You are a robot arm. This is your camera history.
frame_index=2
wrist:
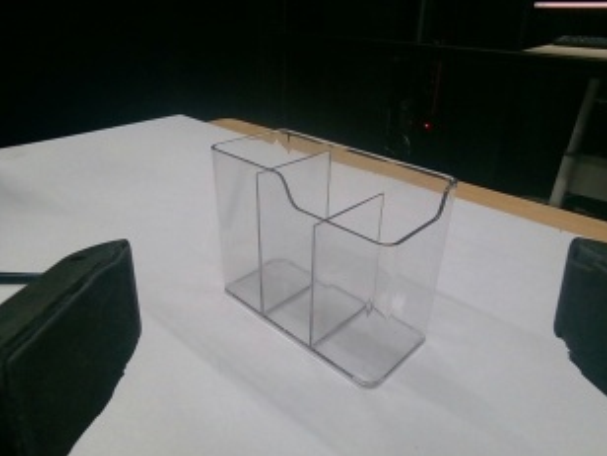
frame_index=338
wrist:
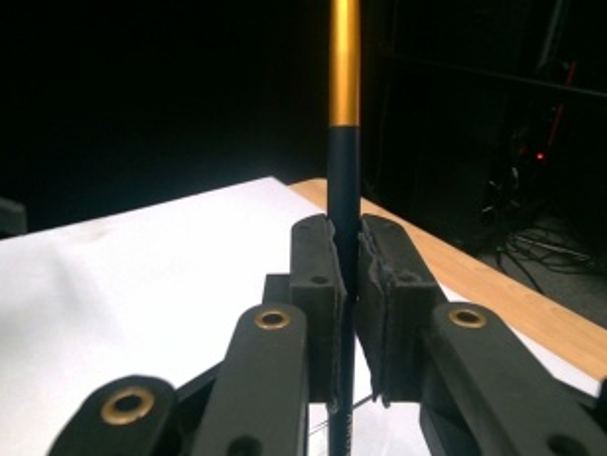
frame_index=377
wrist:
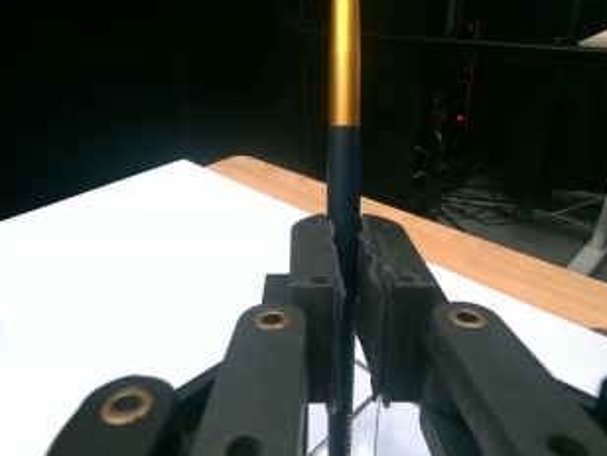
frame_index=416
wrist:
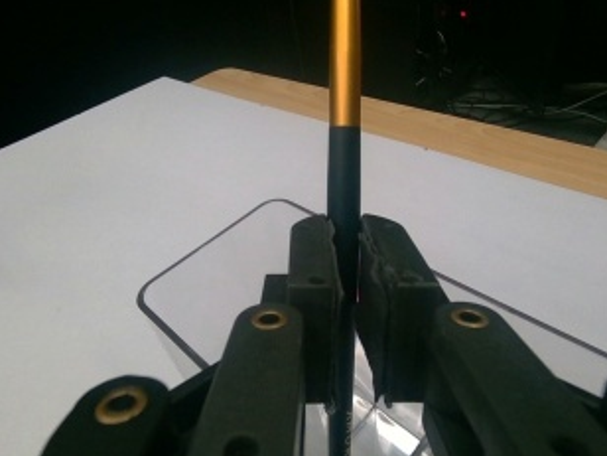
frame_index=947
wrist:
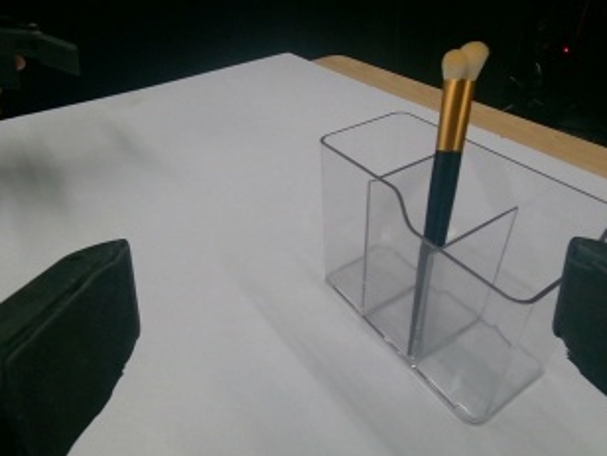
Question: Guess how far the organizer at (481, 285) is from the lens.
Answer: 0.159 m

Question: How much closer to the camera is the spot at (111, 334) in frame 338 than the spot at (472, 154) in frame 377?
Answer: 1.595 m

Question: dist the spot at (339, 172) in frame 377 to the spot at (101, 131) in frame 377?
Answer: 1.137 m

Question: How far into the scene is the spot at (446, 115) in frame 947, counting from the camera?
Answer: 0.206 m

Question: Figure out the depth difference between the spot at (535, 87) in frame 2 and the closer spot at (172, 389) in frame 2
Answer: 1.566 m

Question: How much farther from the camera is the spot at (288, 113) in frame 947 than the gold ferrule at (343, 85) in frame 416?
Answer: 0.419 m

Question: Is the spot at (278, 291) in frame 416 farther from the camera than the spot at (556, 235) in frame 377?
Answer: No

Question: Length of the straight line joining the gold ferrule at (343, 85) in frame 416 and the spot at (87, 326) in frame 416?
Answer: 0.236 m

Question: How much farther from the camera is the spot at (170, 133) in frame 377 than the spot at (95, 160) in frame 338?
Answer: 0.193 m

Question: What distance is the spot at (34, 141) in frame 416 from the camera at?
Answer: 0.476 m

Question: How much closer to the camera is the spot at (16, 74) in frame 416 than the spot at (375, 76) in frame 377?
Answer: 0.548 m

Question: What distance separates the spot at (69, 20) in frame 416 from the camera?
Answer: 0.966 m

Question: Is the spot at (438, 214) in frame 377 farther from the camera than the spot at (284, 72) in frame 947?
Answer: Yes

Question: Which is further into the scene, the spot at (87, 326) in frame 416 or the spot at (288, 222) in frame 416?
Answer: The spot at (87, 326) in frame 416

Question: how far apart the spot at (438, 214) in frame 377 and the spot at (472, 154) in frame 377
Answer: 0.401 m

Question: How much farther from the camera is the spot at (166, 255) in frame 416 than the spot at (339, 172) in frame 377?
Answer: 0.212 m

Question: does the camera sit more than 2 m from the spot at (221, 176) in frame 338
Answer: No

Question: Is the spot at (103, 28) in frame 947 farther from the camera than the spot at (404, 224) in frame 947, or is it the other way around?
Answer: The spot at (103, 28) in frame 947

